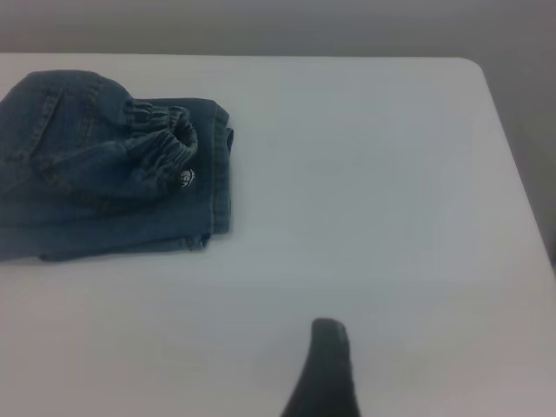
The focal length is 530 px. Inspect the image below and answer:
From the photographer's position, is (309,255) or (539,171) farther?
(539,171)

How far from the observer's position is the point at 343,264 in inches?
21.04

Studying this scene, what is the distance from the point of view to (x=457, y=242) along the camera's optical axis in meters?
0.552

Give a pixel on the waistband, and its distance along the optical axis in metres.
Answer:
(166,140), 0.524 metres

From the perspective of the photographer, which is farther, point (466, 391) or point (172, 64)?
point (172, 64)

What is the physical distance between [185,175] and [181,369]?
207 millimetres

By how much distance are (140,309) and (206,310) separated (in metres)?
0.062

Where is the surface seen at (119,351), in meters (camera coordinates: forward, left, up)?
(0.477, 0.138, -0.124)

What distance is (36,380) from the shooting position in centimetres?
46.0

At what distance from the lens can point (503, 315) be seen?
499 millimetres

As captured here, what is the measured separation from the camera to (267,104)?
68.9 cm

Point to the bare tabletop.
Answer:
(373, 174)

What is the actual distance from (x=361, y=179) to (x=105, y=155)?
281 millimetres

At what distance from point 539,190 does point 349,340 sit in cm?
43.2

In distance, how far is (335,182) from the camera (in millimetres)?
605

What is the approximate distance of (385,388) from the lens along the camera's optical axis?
1.492ft

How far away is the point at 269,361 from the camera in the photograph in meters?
0.470

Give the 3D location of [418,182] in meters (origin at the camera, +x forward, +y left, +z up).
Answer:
(0.605, -0.165, 0.035)
